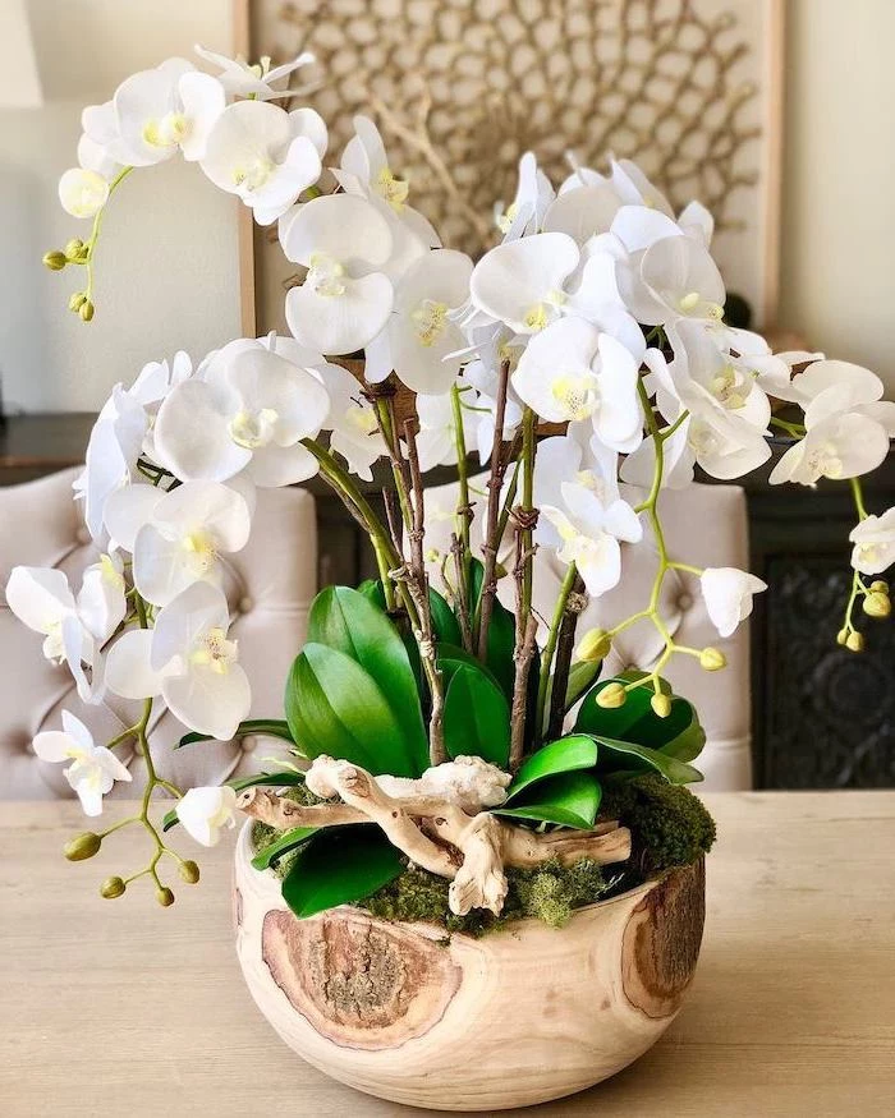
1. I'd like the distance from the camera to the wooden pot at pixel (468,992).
114.7 centimeters
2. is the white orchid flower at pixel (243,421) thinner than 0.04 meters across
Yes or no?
no
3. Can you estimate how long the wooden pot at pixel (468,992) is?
26.5 centimeters
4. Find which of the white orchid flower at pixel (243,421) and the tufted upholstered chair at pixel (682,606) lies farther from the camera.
the tufted upholstered chair
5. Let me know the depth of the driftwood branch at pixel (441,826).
115.9 centimeters
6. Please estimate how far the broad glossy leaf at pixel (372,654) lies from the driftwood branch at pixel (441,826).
17.9 centimeters
